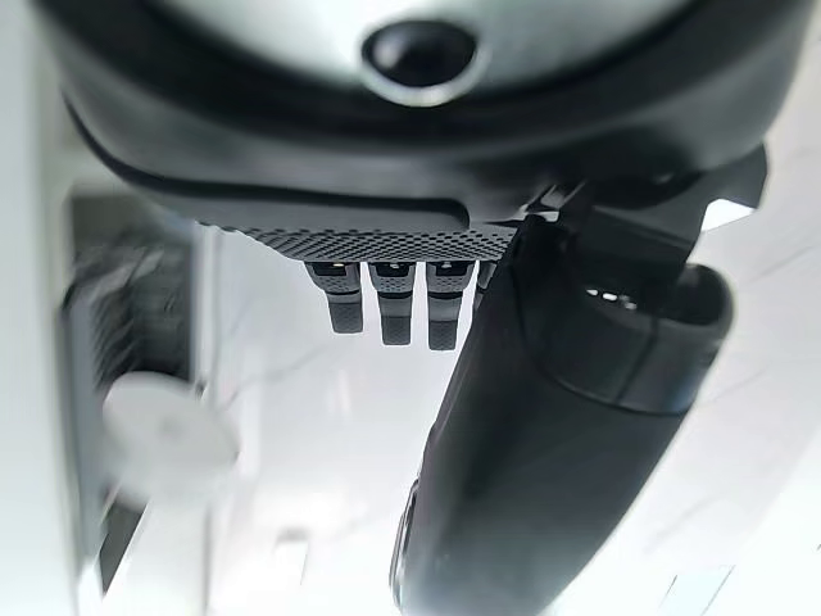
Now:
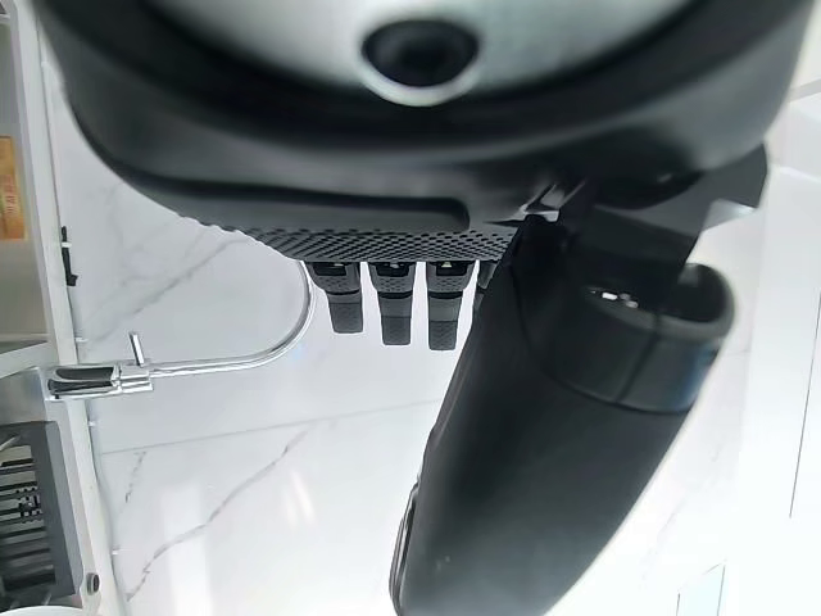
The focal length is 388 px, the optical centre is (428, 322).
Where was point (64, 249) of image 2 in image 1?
hidden
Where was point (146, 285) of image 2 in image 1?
hidden
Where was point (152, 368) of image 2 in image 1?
hidden
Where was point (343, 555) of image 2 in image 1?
[385, 421]
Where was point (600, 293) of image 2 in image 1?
on the gripper
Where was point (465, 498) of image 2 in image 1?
on the gripper
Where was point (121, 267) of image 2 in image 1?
hidden
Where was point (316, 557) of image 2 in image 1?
[364, 415]
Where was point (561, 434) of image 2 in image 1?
on the gripper
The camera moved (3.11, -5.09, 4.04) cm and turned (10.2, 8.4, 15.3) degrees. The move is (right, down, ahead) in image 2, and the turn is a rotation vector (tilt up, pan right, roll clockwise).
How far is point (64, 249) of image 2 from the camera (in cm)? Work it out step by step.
Same point in image 1: hidden, so can't triangulate
Depth by eye ≈ 47.1 cm
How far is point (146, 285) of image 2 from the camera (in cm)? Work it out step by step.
Same point in image 1: hidden, so can't triangulate
Depth by eye ≈ 57.2 cm
